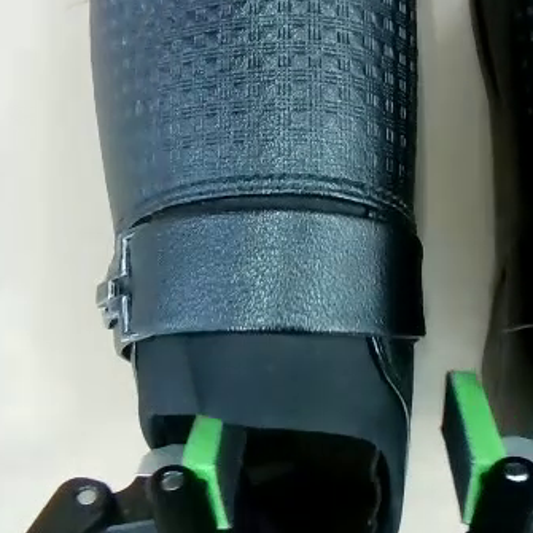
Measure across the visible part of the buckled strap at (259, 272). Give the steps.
Physical size ≈ 2.1 cm
Opposite edges: (257, 212), (262, 331)
Size in pixels = √((262 − 257)² + (331 − 212)²) = 119 px
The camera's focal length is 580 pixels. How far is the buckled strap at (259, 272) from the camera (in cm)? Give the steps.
Depth = focal length × physical size / size in pixels = 580 × 2.1 / 119 = 10.2 cm
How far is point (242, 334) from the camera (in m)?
0.104
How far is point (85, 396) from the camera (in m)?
0.233
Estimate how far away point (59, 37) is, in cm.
16.1
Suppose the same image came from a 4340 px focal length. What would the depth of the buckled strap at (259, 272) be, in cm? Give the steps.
Depth = focal length × physical size / size in pixels = 4340 × 2.1 / 119 = 76.6 cm
